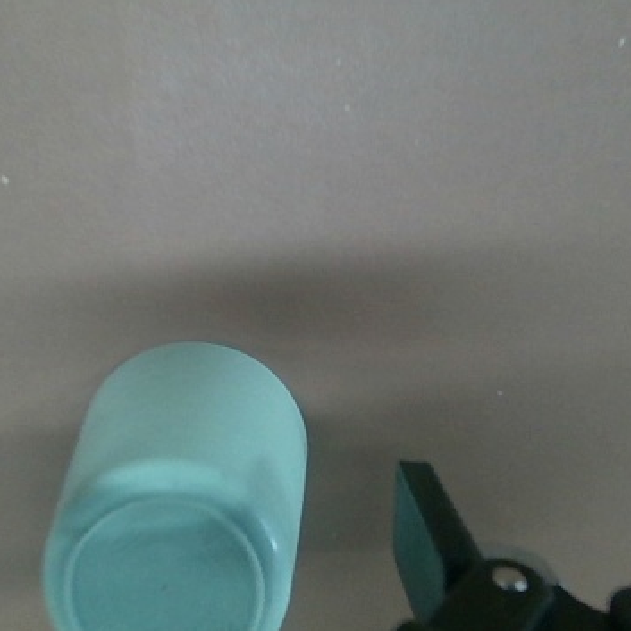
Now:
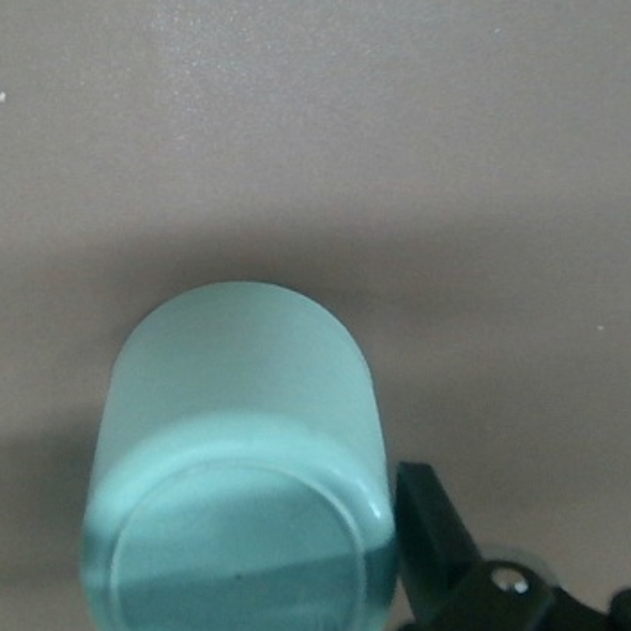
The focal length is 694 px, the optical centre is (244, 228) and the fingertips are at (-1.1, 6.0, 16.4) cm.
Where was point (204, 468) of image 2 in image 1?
[140, 503]
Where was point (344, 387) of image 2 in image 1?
[262, 438]
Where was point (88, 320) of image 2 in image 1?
[74, 359]
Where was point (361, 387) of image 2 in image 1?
[291, 432]
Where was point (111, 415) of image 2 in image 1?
[81, 447]
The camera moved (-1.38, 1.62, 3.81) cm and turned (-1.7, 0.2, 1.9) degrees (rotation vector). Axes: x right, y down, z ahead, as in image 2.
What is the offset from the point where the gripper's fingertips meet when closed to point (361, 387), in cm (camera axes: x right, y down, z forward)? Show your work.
Same point in image 1: (291, 432)
Lens distortion: small
With the camera's turn undone = (291, 432) rotated by (1.7, -0.2, -1.9) degrees = (295, 408)
Disparity in x = 295 - 361 = -66 px
Pixels from centre = 295 - 244 = 51 px
Depth = (focal length · move right - pixels from centre · move ahead) / disparity = (694 · (-1.38) - 51 · 3.81) / (-66) = (-957.72 - 194.31) / (-66) = -1152.03 / (-66) = 17.5 cm
Right of the camera = (x - centre x) · depth / focal length = (361 - 244) · 17.5 / 694 = 3.0 cm
Down from the camera = (y - centre y) · depth / focal length = (387 - 228) · 17.5 / 694 = 4.0 cm
Offset = (right, down, depth) - fingertips = (3.0, 4.0, 17.5) - (-1.1, 6.0, 16.4) = (4.1, -2.0, 1.1) cm
Between the fingers? maybe
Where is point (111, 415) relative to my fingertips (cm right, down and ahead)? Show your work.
Same point in image 1: (81, 447)
Lens distortion: small
With the camera's turn undone = (81, 447) rotated by (1.7, -0.2, -1.9) degrees = (87, 430)
Disparity in x = 87 - 111 = -24 px
Pixels from centre = 87 - 244 = -157 px
Depth = (focal length · move right - pixels from centre · move ahead) / disparity = (694 · (-1.38) - (-157) · 3.81) / (-24) = (-957.72 - (-598.17)) / (-24) = -359.55 / (-24) = 15.0 cm
Right of the camera = (x - centre x) · depth / focal length = (111 - 244) · 15.0 / 694 = -2.9 cm
Down from the camera = (y - centre y) · depth / focal length = (415 - 228) · 15.0 / 694 = 4.0 cm
Offset = (right, down, depth) - fingertips = (-2.9, 4.0, 15.0) - (-1.1, 6.0, 16.4) = (-1.8, -2.0, -1.4) cm
Between the fingers? no
